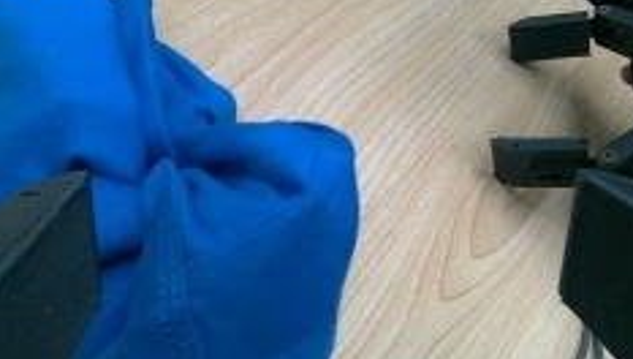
closer one (the cloth seen at column 156, row 210, the surface at column 324, row 55) = the cloth seen at column 156, row 210
the surface at column 373, row 9 camera distance = 12.2 inches
lens-to-surface at column 558, row 123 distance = 13.1 inches
spatial distance the surface at column 93, row 265 to the cloth seen at column 156, row 210 = 1.4 inches
the surface at column 55, row 129 ↔ the surface at column 324, row 55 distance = 6.2 inches
measured depth of the surface at column 618, row 267 = 3.5 inches
